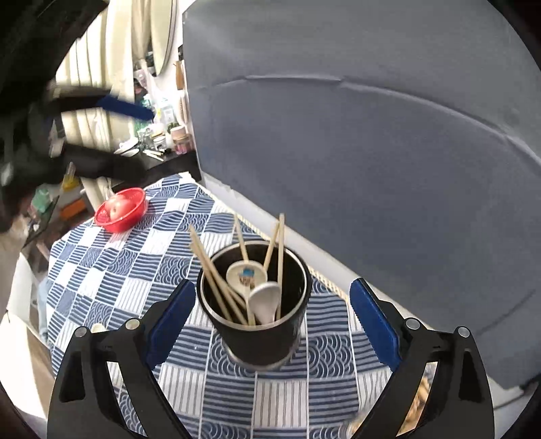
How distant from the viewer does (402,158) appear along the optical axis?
0.197 m

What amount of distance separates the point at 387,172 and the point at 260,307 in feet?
0.710

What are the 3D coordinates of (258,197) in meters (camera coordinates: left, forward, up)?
(0.028, 0.507, 0.065)

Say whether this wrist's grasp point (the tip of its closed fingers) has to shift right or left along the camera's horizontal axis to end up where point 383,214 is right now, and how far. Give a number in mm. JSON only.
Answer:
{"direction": "right", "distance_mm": 154}

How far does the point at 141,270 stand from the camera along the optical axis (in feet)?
1.247

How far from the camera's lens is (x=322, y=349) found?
262 millimetres

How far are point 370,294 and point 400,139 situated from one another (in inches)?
7.46

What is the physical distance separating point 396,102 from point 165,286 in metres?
0.463

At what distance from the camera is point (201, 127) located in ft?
1.908

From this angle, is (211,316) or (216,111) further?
(216,111)

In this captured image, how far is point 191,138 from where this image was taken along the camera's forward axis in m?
0.689

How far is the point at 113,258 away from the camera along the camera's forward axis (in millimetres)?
402

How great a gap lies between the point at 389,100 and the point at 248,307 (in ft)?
0.900

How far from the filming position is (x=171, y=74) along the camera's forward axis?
0.595 metres

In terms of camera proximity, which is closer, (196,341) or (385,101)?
(385,101)

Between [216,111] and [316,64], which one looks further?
[216,111]

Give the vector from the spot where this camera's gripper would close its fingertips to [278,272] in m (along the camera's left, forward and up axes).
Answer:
(-0.008, 0.080, -0.013)

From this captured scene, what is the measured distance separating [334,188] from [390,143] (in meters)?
0.120

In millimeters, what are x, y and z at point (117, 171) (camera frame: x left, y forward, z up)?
(80, 86, 28)

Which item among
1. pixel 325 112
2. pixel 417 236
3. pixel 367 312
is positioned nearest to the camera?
pixel 367 312

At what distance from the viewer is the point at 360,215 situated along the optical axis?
29.0 centimetres

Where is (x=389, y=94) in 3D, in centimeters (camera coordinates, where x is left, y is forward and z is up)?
(-13.3, 17.0, 14.5)

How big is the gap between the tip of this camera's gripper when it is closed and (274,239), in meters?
0.083

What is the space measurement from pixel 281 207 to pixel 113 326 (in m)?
0.428

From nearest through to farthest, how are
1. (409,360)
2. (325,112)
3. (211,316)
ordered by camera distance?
(409,360)
(211,316)
(325,112)

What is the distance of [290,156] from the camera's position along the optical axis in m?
0.350

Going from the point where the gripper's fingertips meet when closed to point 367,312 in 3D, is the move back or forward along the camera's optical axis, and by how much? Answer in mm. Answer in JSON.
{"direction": "back", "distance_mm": 39}
